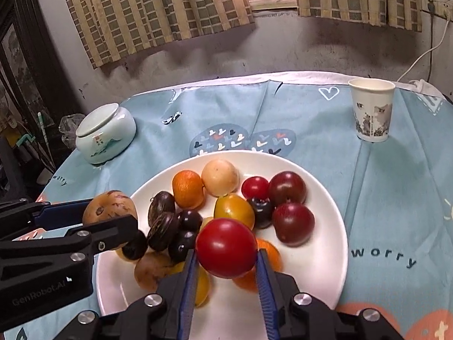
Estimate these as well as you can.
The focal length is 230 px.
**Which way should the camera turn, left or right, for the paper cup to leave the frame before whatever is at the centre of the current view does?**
Left.

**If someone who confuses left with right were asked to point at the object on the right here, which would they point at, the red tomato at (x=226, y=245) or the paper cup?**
The red tomato.

